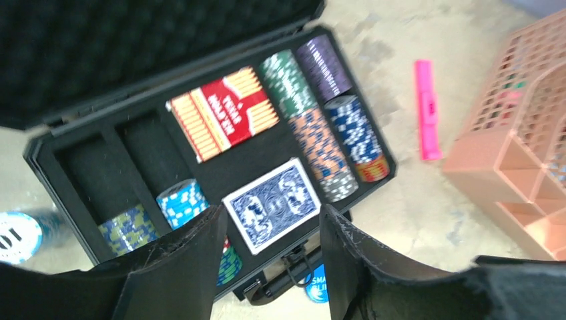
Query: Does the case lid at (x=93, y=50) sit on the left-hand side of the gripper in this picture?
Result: yes
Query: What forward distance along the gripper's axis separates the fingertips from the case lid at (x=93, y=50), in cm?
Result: around 15.8 centimeters
